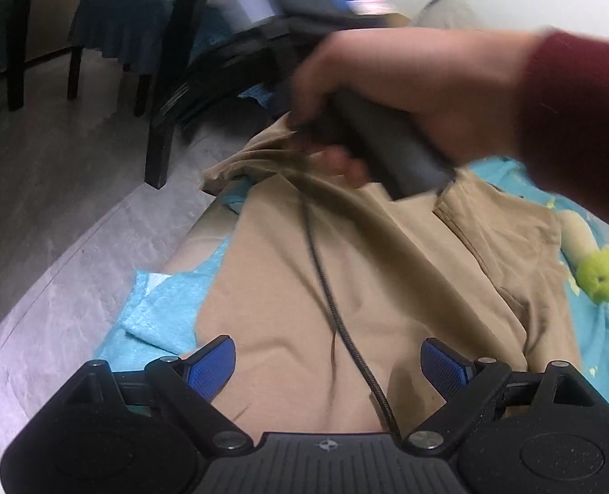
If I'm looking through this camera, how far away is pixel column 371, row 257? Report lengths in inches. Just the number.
9.0

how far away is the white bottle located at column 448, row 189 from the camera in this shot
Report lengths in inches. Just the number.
White bottle not found

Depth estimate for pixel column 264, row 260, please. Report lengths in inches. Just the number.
7.8

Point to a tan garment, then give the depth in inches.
column 371, row 286, 8.3 in

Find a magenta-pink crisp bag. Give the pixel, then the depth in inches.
Magenta-pink crisp bag not visible

